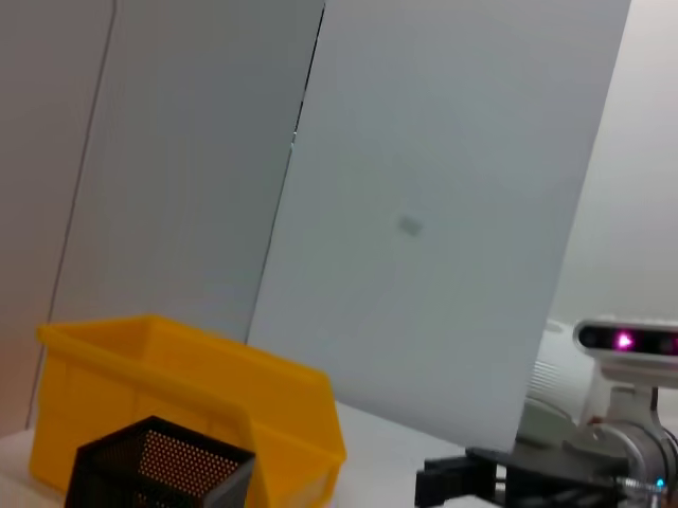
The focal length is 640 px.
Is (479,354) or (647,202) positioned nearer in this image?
(479,354)

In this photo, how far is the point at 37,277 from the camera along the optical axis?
55.4cm

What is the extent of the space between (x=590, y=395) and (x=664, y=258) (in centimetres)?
69.6

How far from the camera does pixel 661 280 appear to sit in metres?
2.679

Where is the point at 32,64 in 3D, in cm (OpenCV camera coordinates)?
(-22.8, -14.8, 49.7)

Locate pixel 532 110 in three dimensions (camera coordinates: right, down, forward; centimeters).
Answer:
(26.6, -19.6, 86.4)

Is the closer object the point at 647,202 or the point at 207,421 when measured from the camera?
the point at 207,421

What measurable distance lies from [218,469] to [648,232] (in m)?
2.689

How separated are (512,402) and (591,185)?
2.107 metres

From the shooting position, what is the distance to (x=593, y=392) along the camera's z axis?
9.585 feet

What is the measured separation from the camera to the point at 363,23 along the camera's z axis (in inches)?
36.47

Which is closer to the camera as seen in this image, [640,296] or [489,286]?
[489,286]

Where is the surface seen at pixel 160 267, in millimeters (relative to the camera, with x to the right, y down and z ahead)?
(-190, 11, 718)

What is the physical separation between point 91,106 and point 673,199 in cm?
260.8

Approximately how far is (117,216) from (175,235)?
0.106 m

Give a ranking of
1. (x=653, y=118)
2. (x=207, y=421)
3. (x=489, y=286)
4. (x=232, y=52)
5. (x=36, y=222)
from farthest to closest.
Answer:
(x=653, y=118) → (x=489, y=286) → (x=232, y=52) → (x=36, y=222) → (x=207, y=421)

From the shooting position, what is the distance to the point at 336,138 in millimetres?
936

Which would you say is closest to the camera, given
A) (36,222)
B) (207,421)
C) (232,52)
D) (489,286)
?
(207,421)

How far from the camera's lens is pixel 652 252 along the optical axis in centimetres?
268.4

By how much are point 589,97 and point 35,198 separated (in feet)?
2.217

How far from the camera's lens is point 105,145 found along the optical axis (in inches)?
23.24

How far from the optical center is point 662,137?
8.516ft

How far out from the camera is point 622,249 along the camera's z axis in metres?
2.720
